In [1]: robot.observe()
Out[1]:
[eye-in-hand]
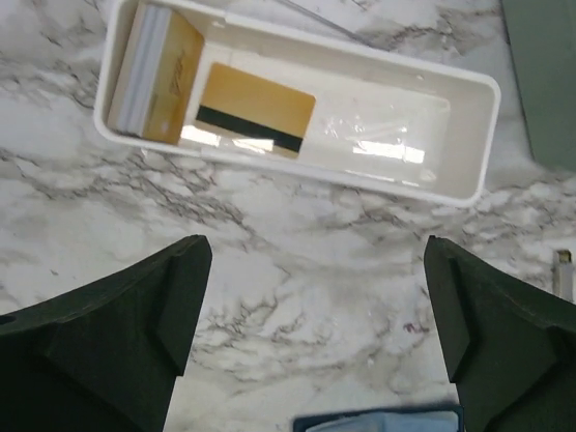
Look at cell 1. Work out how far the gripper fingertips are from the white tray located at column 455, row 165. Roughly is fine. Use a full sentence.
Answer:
The straight-line distance between the gripper tips and the white tray located at column 455, row 165 is 22cm.
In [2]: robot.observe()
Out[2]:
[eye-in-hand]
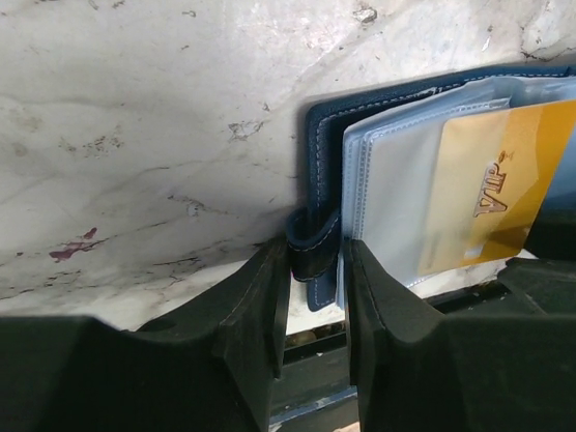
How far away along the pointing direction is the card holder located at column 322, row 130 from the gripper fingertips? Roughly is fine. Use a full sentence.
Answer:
The gripper's remaining advance to be level with the card holder located at column 322, row 130 is 1cm.
